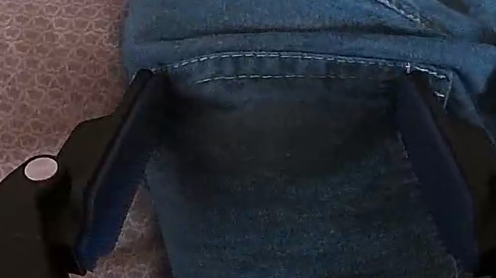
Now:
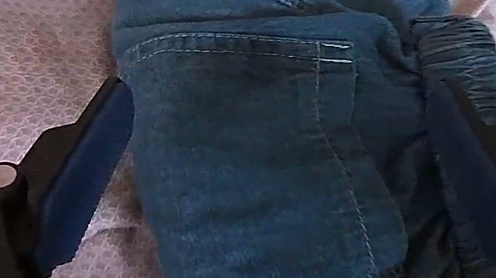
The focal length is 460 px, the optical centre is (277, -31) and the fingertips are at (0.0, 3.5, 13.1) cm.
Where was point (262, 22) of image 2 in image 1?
[343, 40]
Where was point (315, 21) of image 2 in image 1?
[413, 44]
